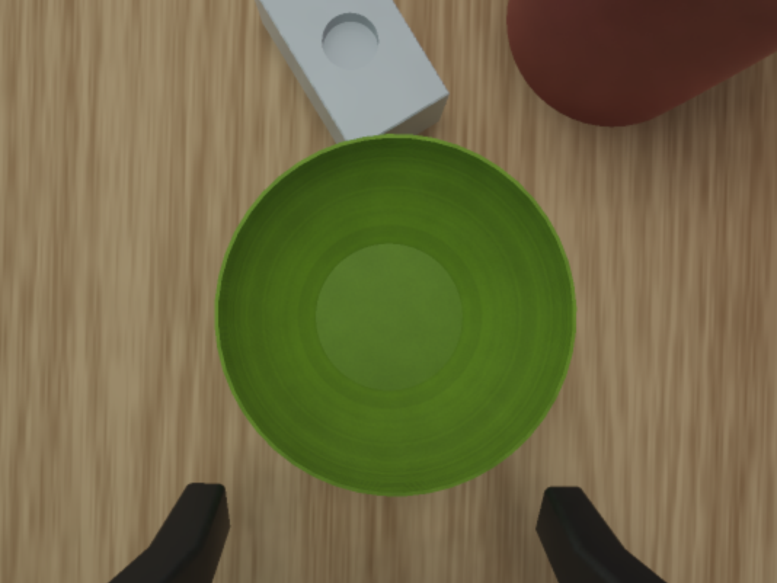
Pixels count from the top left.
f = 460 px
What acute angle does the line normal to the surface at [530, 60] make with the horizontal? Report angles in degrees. 5
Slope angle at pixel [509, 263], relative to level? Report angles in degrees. 54
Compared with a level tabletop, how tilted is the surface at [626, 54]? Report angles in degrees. 86
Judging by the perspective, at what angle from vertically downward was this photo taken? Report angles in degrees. 5
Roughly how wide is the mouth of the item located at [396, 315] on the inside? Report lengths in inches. 4
